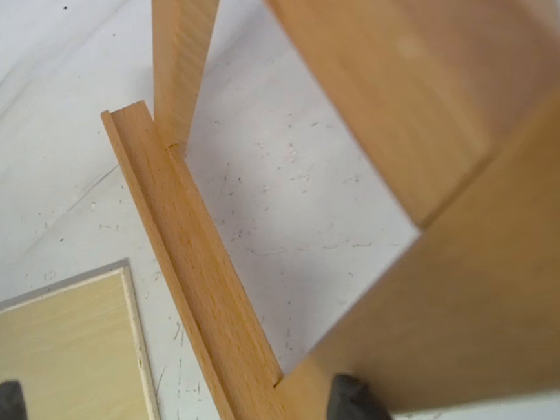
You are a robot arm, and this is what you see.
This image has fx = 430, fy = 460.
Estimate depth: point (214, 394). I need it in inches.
8.2
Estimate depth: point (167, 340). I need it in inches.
10.8
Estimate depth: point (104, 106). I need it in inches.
11.6
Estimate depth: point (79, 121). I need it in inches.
11.7
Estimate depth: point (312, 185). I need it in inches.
10.5
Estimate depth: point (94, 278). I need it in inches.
11.0
